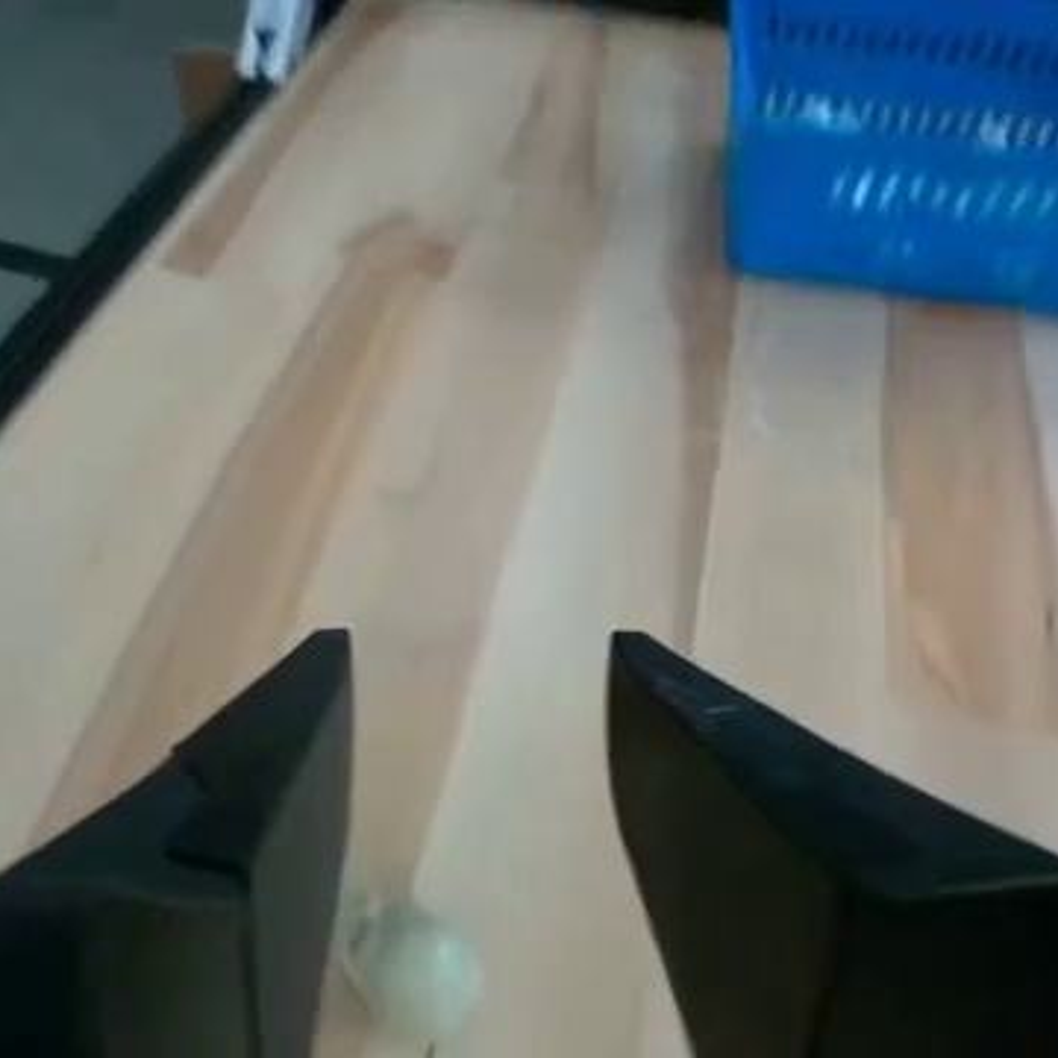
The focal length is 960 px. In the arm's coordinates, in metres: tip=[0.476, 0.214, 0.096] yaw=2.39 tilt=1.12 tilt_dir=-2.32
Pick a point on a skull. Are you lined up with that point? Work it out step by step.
Skull: at (412, 965)
Spot straight below the gripper: (469, 940)
Offset right in the picture ≈ -0.009 m
Offset up in the picture ≈ -0.005 m
Picture right, in the arm's axes = (cos(yaw), sin(yaw)) = (cos(2.39), sin(2.39)) = (-0.731, 0.683)
Picture up, in the arm's axes = (-sin(yaw), cos(yaw)) = (-0.683, -0.731)
Move = offset right × picture right + offset up × picture up = -0.009 × (-0.731, 0.683) + (-0.005) × (-0.683, -0.731) = (0.010, -0.002) m
Target = tip + move = (0.476, 0.214) + (0.010, -0.002) = (0.486, 0.212) m
Distance to move = √(0.010² + (-0.002)²) = 0.010 m
Lined up (within 0.02 m)? 0.010 < 0.02, so yes
